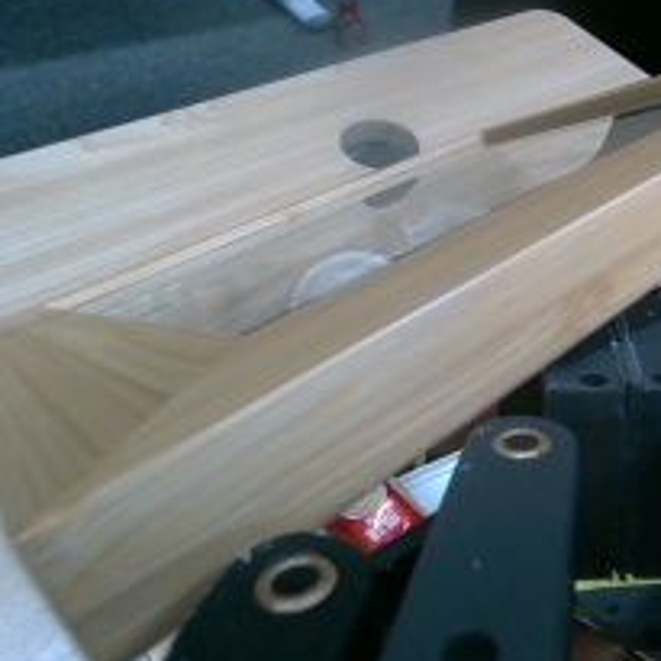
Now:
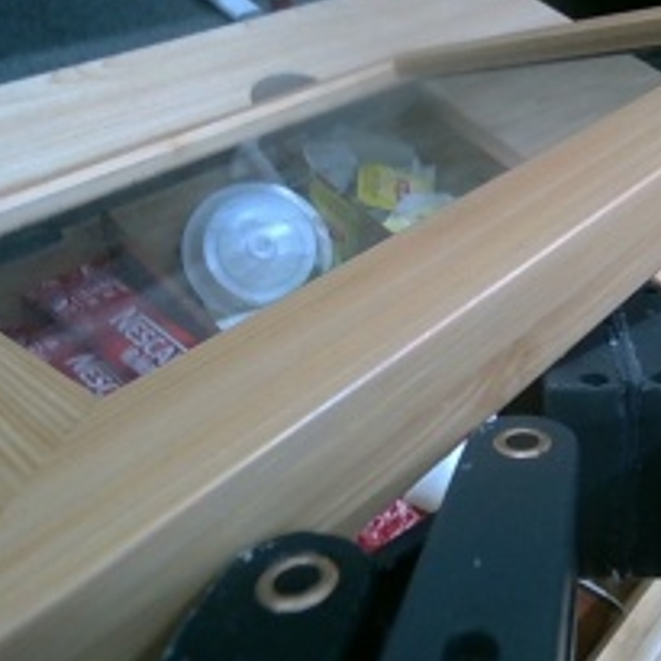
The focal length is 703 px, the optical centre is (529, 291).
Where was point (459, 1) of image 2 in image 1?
[535, 47]
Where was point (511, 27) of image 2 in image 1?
[584, 76]
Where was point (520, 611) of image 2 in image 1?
on the gripper
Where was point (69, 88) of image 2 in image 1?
[179, 130]
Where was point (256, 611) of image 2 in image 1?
on the gripper
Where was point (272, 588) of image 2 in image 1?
on the gripper
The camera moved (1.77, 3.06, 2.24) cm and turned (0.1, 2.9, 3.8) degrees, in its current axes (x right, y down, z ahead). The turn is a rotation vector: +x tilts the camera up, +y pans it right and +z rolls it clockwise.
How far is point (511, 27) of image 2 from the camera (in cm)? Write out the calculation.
Match in image 1: (584, 76)
Lens distortion: small
Without the rotation = (584, 76) rotated by (-0.1, -2.9, -3.8) degrees = (534, 76)
Shift in y = 76 - 27 = 49 px
Pixels from centre = 76 - 291 = -215 px
Depth = (focal length * move down - pixels from centre * move ahead) / shift = (703 * 3.06 - (-215) * 2.24) / 49 = (2151.18 - (-481.6)) / 49 = 2632.78 / 49 = 53.7 cm
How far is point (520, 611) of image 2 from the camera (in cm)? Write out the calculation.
Match in image 1: it moves with the camera, so can't triangulate
Estimated depth: about 5.1 cm
